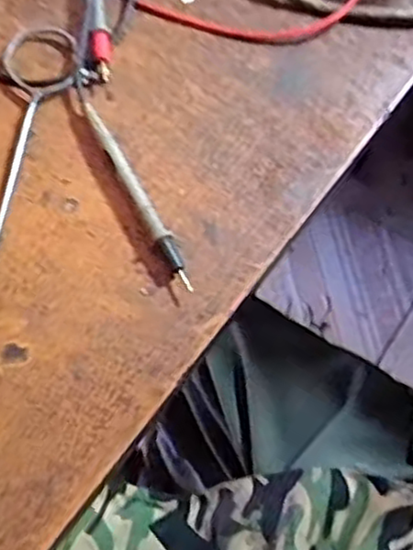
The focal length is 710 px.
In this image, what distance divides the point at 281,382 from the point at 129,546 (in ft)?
0.65

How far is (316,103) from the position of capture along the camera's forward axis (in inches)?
16.47

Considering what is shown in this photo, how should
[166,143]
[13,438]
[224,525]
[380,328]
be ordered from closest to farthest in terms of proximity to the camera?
1. [13,438]
2. [166,143]
3. [224,525]
4. [380,328]

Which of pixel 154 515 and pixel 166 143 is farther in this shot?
pixel 154 515

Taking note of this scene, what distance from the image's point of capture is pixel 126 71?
414 millimetres

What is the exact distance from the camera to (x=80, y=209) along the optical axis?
0.38 m

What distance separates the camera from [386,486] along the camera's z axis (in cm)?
57.2

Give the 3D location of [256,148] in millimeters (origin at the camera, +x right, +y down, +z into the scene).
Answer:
(28, -71, 404)

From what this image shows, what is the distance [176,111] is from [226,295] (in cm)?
11.5

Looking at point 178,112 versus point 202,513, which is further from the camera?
point 202,513

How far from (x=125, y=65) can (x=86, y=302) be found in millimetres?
145

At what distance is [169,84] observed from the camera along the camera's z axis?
416 millimetres

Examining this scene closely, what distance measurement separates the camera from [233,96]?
0.42 meters

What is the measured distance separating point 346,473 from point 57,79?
15.09 inches

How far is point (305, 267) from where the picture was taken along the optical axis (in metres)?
1.25

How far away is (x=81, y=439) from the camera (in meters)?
0.34

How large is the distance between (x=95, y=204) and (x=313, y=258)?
908mm

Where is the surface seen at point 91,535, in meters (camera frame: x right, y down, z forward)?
(-0.101, 0.231, 0.612)

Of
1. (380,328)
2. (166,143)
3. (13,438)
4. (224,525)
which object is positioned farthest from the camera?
(380,328)

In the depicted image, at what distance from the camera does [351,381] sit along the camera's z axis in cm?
64.5

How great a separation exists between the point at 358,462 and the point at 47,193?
35.8 cm

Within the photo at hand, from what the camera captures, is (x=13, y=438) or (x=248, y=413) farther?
(x=248, y=413)

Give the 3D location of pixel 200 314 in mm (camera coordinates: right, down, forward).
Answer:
(-3, 21, 366)
